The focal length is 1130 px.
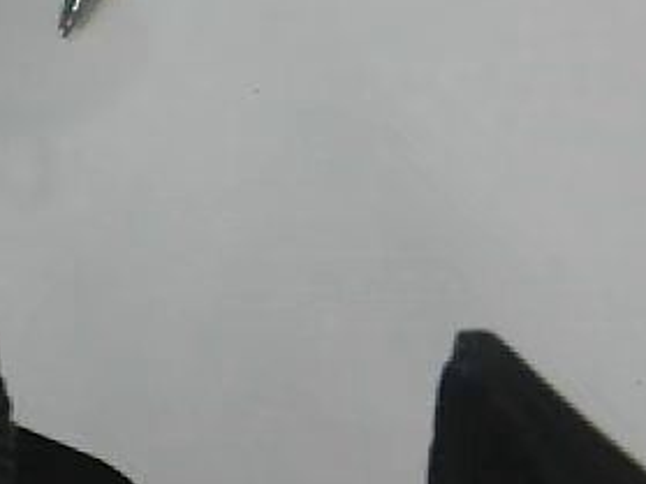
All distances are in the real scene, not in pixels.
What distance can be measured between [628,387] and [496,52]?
11.7 centimetres

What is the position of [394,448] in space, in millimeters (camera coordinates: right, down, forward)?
(23, 67, 386)

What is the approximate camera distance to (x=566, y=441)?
97mm

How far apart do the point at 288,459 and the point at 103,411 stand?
64mm

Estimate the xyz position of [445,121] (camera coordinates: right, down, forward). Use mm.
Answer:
(41, -41, 385)

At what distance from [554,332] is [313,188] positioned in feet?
0.30

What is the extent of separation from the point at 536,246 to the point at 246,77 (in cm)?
11.2

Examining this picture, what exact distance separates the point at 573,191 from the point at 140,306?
5.90 inches

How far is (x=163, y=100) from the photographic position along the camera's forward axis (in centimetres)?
38.7

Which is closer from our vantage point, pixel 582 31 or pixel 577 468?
pixel 577 468

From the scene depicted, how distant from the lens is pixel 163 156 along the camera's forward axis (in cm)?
38.7

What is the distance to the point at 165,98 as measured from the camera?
38.7cm

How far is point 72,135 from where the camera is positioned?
38.8 cm

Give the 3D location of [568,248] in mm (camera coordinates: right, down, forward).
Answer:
(80, 2, 384)

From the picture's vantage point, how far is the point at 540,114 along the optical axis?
1.262 feet

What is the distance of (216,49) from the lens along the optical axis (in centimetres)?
38.7

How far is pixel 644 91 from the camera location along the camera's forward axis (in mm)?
384

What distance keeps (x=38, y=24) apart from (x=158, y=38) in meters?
0.04

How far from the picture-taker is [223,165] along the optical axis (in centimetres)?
38.7

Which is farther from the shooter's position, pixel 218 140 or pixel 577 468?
pixel 218 140
